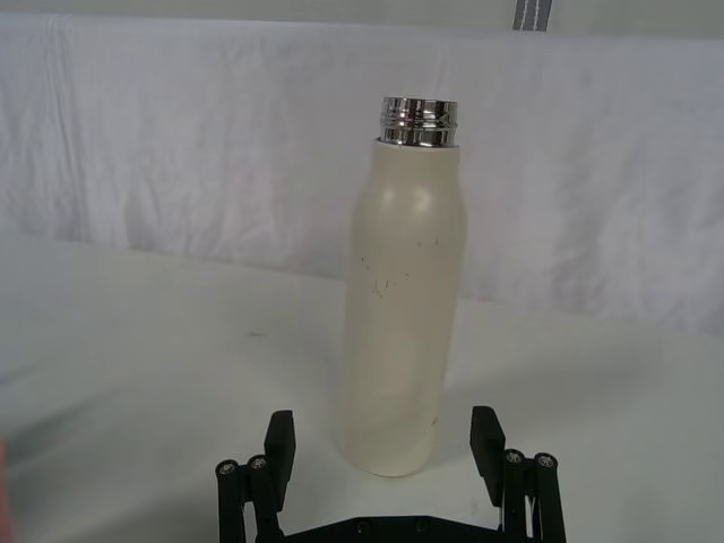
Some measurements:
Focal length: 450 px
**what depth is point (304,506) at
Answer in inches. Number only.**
10.6

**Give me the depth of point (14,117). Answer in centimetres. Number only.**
65.3

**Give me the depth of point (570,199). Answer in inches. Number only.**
21.6

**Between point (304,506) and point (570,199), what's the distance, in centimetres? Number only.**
46.6

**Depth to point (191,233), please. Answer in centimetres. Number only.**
66.6

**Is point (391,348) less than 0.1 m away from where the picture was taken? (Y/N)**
N

